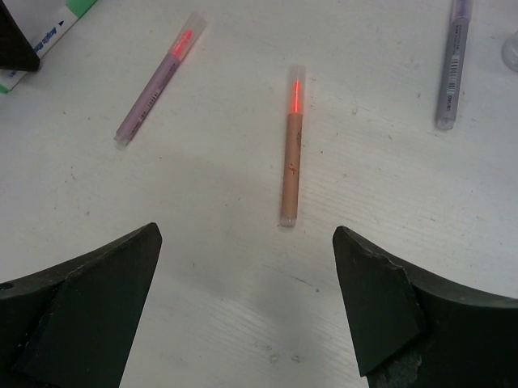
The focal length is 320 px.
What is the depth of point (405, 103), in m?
0.23
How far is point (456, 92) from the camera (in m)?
0.22
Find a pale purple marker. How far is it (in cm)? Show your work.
Pixel: (193, 28)
Edge pixels: (118, 145), (200, 17)
Size in the image = √((200 − 118)² + (145 − 17)²) = 152 px
Real size ≈ 12.2 cm
Depth = focal length × real size / size in the image = 320 × 12.2 / 152 = 25.7 cm
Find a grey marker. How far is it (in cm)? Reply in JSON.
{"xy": [461, 24], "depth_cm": 22.3}
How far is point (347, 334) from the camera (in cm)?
21.3
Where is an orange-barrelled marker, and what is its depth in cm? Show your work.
Pixel: (297, 72)
Edge pixels: (288, 226), (298, 65)
Size in the image = √((298 − 288)² + (226 − 65)²) = 161 px
Real size ≈ 12.3 cm
Depth = focal length × real size / size in the image = 320 × 12.3 / 161 = 24.4 cm
